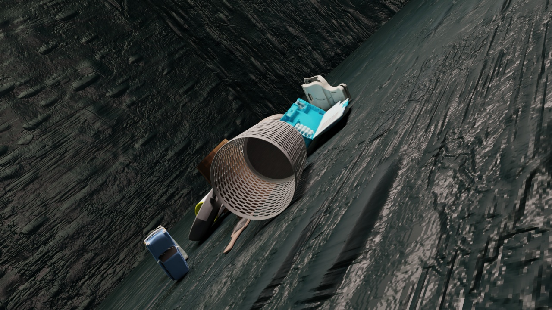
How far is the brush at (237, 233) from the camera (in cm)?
84.3
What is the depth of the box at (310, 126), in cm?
100.9
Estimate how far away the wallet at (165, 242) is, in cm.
115.8
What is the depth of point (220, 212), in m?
1.326
